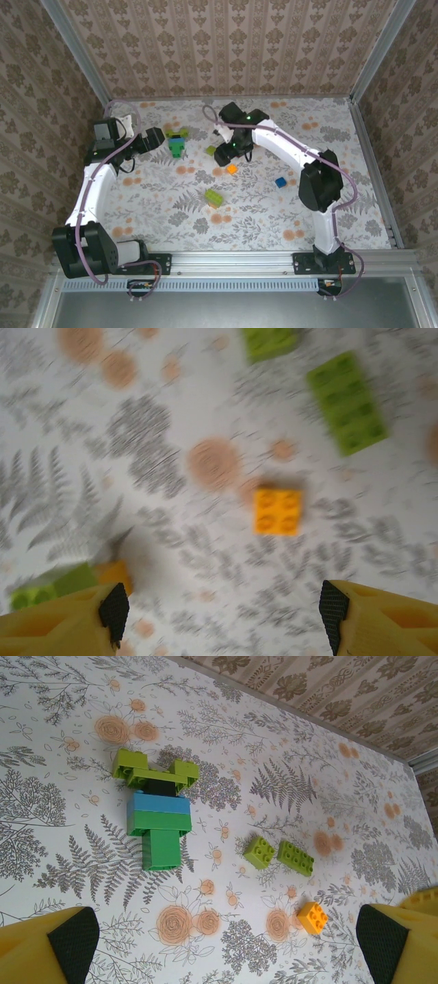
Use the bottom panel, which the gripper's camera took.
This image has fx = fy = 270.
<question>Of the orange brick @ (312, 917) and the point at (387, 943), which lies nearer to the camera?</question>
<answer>That's the point at (387, 943).</answer>
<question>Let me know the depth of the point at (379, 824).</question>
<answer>Maybe 58.1 cm.</answer>
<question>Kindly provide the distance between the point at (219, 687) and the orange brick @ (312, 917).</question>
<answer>Somewhere around 38.8 cm.</answer>
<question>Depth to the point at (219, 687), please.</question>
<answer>Somewhere near 44.6 cm.</answer>
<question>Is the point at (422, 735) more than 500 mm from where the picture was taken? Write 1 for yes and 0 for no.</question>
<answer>1</answer>
